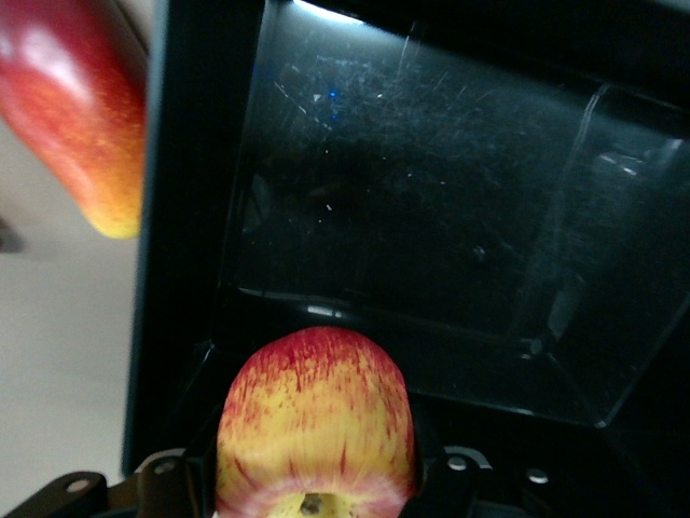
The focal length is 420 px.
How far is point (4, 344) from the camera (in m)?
0.28
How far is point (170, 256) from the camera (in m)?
0.17
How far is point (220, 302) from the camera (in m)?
0.26
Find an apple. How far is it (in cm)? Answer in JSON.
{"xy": [317, 434], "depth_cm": 11.9}
